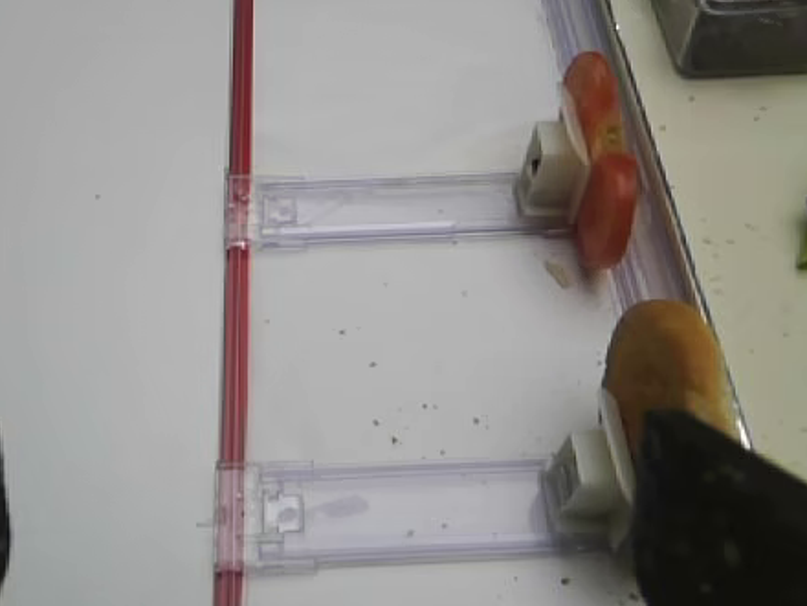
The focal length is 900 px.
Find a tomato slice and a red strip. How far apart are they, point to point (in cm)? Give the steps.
Tomato slice: pixel (604, 215), depth ≈ 34.5 cm
Red strip: pixel (233, 414), depth ≈ 35.4 cm
Gap in the image plane ≈ 16.3 cm
Depth gap = 35.4 − 34.5 = 0.9 cm
Total distance = √(gap in the image plane² + depth gap²) = √(16.3² + 0.9²) = 16.3 cm
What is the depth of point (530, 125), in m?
0.433
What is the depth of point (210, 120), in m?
0.439
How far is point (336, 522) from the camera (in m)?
0.330
